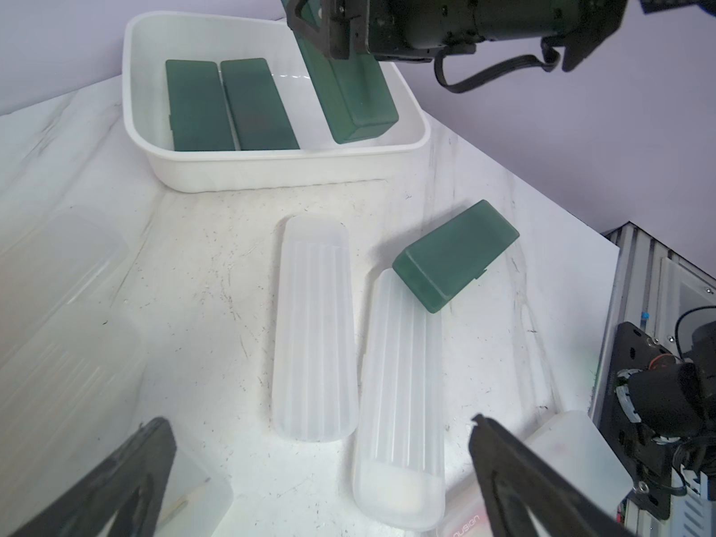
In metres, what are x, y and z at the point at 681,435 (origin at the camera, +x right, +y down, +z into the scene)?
(0.321, 0.156, 0.339)

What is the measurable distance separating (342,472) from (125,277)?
0.261 meters

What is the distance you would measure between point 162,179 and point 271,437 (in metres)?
0.275

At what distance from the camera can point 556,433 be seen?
1.038ft

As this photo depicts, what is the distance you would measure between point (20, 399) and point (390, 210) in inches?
15.88

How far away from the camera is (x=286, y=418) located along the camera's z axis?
0.251 m

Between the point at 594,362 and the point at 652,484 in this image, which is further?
the point at 594,362

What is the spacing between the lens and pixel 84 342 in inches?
9.09

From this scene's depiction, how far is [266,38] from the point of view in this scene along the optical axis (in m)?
0.434

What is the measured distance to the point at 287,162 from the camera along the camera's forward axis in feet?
1.101

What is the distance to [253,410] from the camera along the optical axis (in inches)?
10.08

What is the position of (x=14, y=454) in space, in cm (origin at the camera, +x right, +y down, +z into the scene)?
(-24.2, 12.3, 18.9)

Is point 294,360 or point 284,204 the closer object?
point 294,360

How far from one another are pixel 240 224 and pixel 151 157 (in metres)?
0.105

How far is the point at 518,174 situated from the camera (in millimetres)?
609

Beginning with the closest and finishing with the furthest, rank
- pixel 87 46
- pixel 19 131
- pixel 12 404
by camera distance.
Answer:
pixel 12 404 < pixel 19 131 < pixel 87 46

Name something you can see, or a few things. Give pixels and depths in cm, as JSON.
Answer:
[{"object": "inner boxed case", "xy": [258, 106], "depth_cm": 39.0}, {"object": "marbled table", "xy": [207, 279], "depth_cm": 29.6}, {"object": "outer boxed case", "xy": [194, 106], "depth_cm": 35.9}, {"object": "loose green case", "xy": [455, 253], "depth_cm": 35.6}, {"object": "white storage box", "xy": [276, 162], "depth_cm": 32.8}]

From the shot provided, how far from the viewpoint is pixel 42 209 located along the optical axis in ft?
0.899
